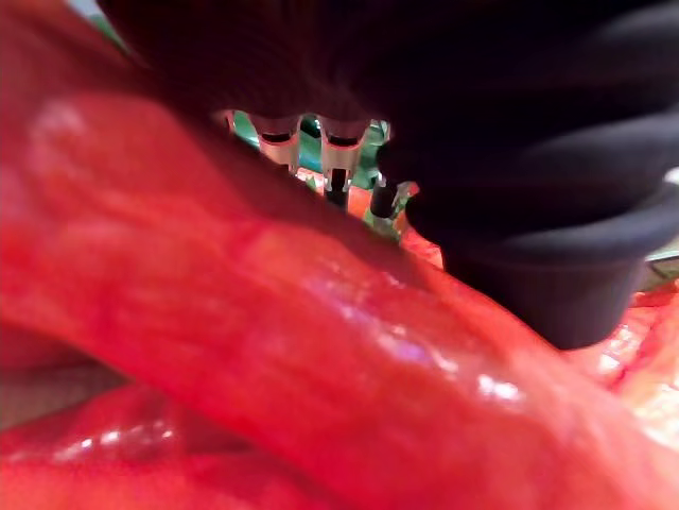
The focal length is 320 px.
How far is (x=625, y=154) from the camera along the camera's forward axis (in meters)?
0.05

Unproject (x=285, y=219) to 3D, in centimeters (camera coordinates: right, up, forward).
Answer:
(-1.0, 0.8, 5.4)

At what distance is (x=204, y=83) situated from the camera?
0.06 meters

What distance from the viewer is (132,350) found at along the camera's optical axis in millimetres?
47

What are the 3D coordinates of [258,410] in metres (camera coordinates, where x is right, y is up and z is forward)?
(-0.012, -0.020, 0.045)

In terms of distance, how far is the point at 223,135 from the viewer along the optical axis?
0.06m

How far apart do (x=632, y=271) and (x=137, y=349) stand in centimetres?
8.9

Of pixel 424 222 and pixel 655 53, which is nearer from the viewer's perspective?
pixel 655 53

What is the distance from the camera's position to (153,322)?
47 mm

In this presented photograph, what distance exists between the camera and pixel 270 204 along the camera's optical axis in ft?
0.18

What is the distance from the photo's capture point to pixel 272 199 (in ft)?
0.18

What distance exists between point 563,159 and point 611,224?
15 millimetres

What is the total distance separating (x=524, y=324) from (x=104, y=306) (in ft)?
0.23

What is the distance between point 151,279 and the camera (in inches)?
1.85

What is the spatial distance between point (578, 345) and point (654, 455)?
2.2 cm

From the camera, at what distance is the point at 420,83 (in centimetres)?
4.8

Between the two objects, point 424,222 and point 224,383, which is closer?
point 224,383

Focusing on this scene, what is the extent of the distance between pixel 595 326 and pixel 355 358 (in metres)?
0.05

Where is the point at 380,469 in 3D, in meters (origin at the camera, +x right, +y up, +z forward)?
(0.005, -0.029, 0.046)
